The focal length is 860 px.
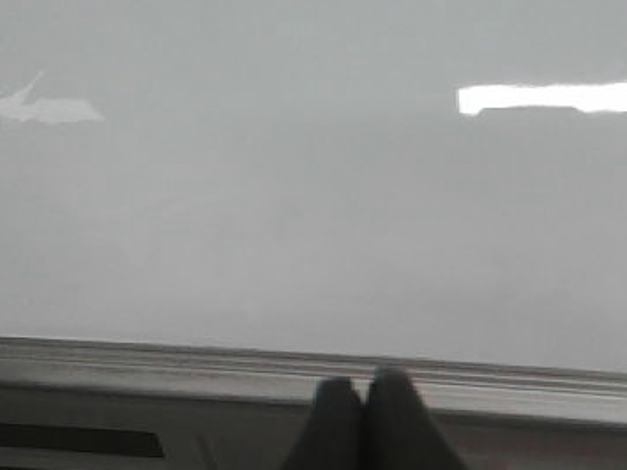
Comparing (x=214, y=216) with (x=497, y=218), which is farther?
(x=214, y=216)

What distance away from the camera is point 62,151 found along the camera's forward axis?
0.332 metres

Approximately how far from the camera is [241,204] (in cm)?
31.7

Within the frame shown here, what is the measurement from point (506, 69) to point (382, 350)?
10.8cm

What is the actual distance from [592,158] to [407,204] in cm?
6.5

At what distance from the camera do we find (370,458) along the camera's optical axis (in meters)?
0.092

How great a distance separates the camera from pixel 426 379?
30.7cm

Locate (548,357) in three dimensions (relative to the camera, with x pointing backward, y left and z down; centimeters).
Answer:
(-29.7, -8.1, 4.3)

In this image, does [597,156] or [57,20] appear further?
[57,20]

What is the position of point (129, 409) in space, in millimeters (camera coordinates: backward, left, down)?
(-355, 73, 69)

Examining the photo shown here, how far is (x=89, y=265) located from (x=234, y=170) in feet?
0.227

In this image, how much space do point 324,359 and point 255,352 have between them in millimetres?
26

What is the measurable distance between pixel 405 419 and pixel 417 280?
0.208m

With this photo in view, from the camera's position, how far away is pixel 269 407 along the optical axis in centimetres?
32.4

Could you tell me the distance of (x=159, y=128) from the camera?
320 mm

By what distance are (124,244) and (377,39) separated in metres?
0.122

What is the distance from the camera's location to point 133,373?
1.099 ft

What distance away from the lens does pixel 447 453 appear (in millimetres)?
91

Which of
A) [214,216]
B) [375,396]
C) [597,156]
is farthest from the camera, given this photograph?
[214,216]

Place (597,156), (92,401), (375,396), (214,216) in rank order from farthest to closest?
(92,401), (214,216), (597,156), (375,396)

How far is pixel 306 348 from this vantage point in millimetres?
319

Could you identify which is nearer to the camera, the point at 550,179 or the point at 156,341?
the point at 550,179

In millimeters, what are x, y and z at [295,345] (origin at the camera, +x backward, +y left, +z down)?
(-320, 6, 40)
